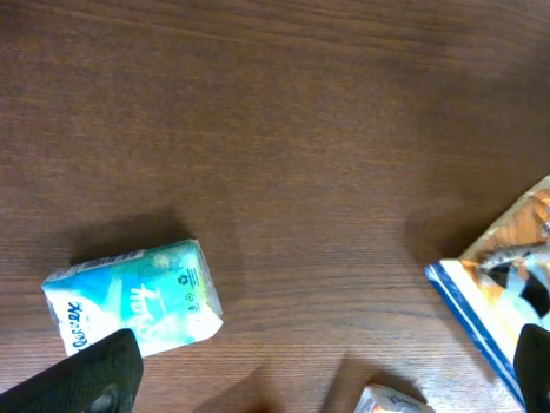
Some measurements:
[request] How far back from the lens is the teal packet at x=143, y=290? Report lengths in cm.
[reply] 19.0 cm
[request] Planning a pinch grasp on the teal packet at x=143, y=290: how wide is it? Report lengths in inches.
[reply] 2.1 in
